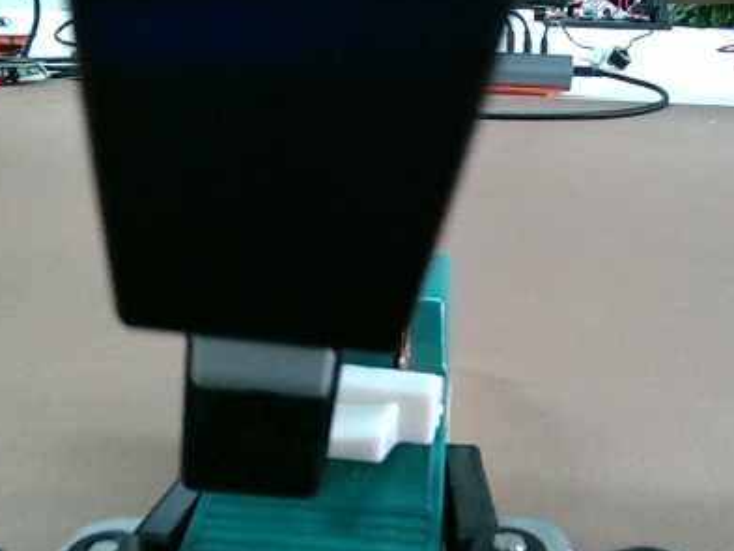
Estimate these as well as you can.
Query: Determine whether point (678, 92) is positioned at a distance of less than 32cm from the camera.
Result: no
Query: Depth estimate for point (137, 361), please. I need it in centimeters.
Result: Depth: 23.5cm.
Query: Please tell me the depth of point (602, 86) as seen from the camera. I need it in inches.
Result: That's 24.8in.
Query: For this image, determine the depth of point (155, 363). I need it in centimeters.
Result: Maybe 23.3cm.
